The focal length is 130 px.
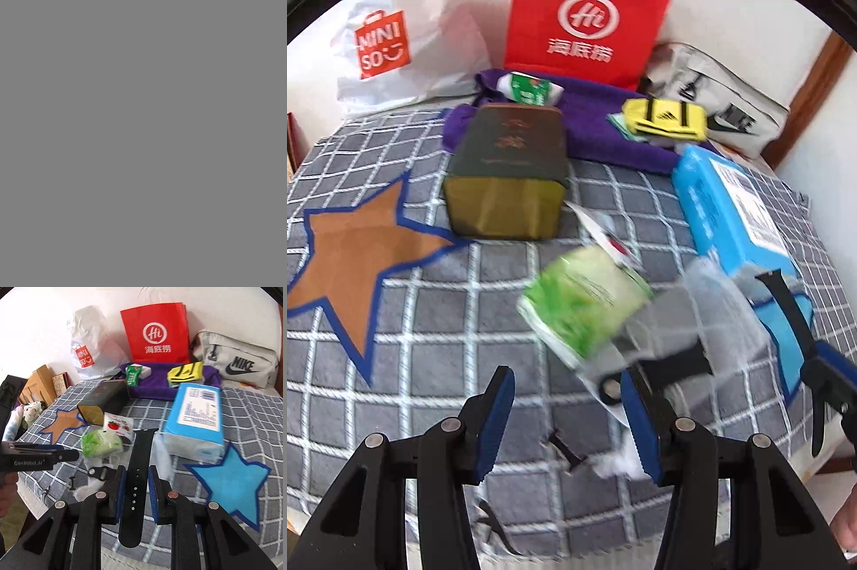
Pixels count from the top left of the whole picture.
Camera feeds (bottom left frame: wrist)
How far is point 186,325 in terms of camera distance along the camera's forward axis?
1.134 ft

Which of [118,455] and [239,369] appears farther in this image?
[239,369]

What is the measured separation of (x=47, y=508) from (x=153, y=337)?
1.882 feet

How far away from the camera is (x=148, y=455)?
0.427 feet

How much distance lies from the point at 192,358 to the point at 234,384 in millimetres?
184

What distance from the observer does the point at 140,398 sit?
0.360 meters

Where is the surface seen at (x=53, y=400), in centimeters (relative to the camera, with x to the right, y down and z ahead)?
(-68.3, -22.5, 86.2)

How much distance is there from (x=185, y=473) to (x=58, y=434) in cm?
32.5

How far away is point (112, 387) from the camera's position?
0.305 m

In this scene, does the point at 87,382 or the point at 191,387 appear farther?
the point at 87,382

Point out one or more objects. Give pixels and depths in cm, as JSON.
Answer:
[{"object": "blue star", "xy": [234, 480], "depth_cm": 15.9}, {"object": "green-white pack", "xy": [135, 373], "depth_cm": 42.8}, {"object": "purple towel", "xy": [153, 382], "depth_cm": 40.9}, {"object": "big blue tissue pack", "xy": [197, 415], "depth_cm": 19.6}, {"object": "black watch strap", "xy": [139, 452], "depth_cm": 13.2}]

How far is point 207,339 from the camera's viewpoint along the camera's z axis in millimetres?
355

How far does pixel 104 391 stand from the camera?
0.973 ft

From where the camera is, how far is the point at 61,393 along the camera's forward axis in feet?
2.785

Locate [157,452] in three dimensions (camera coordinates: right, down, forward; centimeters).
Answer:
(2.5, 3.7, 20.0)

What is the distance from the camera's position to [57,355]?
684 millimetres

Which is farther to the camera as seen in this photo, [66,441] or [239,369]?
[239,369]

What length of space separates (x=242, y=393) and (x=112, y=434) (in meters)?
0.391
